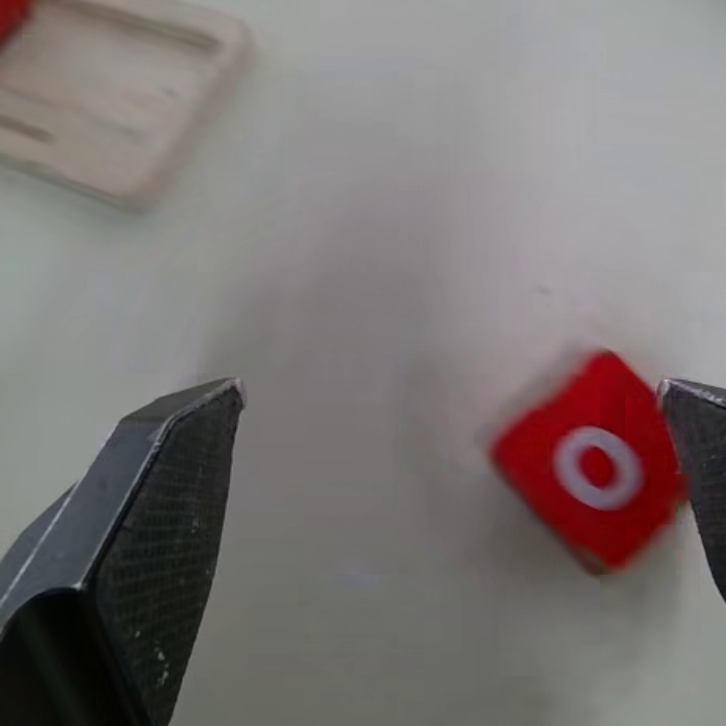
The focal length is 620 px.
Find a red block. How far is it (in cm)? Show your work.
Pixel: (589, 457)
Opposite edges: (548, 400), (661, 527)
Size in pixels = sqrt((661 - 548)^2 + (527 - 400)^2) = 170 px
Real size ≈ 2.9 cm
Distance = focal length * real size / size in pixels = 620 * 2.9 / 170 = 10.6 cm
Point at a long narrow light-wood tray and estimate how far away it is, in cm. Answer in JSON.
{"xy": [88, 103], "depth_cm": 15.3}
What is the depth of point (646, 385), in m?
0.118
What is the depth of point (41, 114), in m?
0.151
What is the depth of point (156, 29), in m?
0.161
